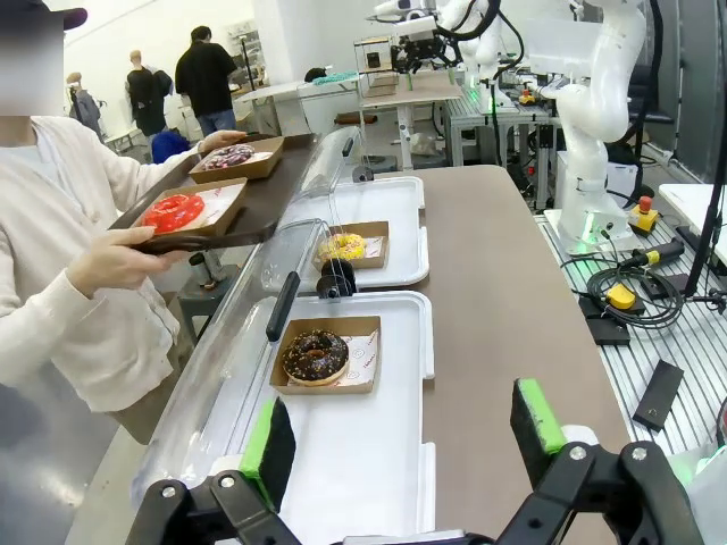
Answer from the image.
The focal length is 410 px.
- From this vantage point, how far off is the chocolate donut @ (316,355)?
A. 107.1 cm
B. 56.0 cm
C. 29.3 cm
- B.
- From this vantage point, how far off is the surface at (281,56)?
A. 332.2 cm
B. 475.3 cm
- A.
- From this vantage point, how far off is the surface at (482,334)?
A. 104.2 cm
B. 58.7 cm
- B.
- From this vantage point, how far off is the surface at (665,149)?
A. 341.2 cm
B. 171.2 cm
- A.
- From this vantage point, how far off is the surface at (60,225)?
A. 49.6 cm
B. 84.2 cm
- A.
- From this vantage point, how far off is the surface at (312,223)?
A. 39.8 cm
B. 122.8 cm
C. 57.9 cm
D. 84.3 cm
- C.
